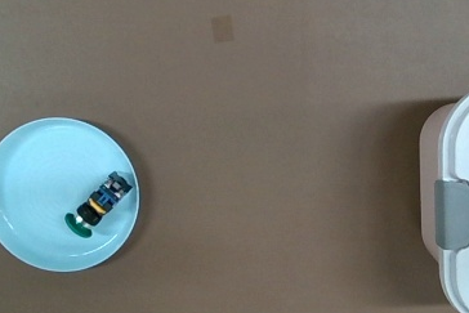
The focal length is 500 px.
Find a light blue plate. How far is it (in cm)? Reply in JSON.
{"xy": [43, 171], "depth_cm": 59.7}
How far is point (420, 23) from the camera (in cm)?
58.8
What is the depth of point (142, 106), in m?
0.593
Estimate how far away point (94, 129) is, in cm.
57.8
